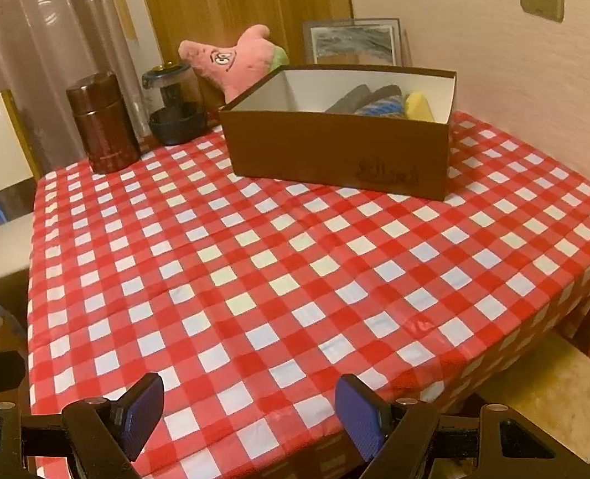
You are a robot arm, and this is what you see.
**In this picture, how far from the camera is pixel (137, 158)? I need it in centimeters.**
79.1 cm

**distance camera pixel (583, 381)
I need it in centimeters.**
50.0 cm

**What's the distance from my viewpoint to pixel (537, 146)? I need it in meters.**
0.643 m

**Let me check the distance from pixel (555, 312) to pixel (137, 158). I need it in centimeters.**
77.3 cm

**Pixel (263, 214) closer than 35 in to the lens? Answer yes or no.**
Yes

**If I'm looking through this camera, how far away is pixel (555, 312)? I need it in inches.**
16.8 in

